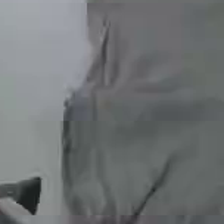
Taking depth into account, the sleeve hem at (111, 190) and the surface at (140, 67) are 149 millimeters apart.
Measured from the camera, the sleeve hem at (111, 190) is 258 millimeters away.
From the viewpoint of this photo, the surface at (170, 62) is 391 millimeters away.
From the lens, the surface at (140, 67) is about 383 millimeters away.
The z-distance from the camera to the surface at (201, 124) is 310 millimeters.
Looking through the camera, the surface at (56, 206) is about 251 millimeters away.
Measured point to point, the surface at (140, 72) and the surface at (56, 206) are 155 millimeters apart.
